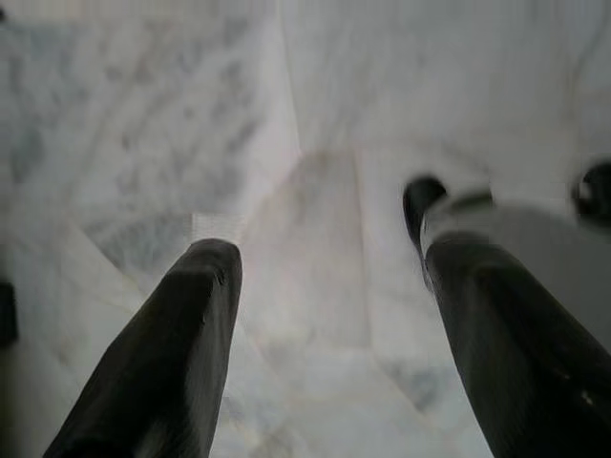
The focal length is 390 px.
Input: what is distance of point (x=9, y=294) to the camera
Roughly is fine.
Output: Roughly 85 cm
Input: how far between point (x=532, y=21) and point (x=35, y=282)
Roughly is fine.
Output: Roughly 104 cm
Input: What's the camera depth reading for point (x=567, y=50)? Roughly is fine.
Output: Roughly 54 cm
Input: Find the difference in distance from the camera, point (x=35, y=282) versus point (x=112, y=135). Roughly is fine.
Output: Roughly 15 cm
Input: What distance is point (x=417, y=369) from the camera at? Roughly is fine.
Output: Roughly 66 cm
Input: Is it point (x=532, y=21) or point (x=407, y=419) that's closer to the camera?
Output: Point (x=532, y=21)
